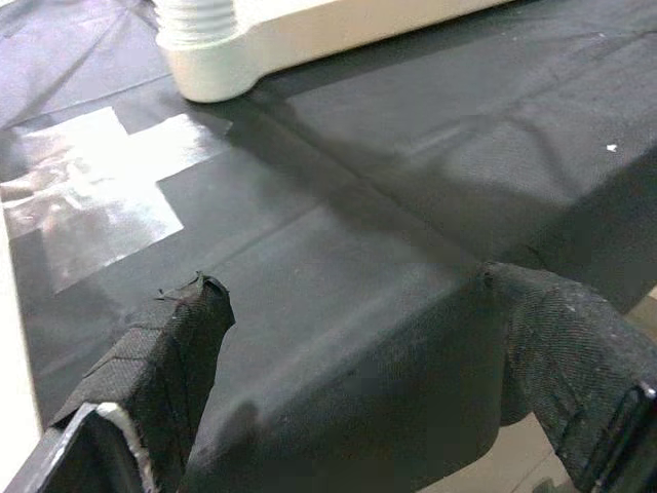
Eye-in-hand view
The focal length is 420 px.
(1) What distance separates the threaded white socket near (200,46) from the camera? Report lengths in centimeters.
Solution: Around 29.4 cm
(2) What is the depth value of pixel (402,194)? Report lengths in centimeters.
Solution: Around 23.6 cm
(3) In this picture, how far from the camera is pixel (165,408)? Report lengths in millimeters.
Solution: Around 70 mm
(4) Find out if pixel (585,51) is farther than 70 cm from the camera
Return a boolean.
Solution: False
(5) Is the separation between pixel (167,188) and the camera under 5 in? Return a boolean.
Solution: False
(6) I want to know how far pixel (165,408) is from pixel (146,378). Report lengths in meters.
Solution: Around 0.008 m
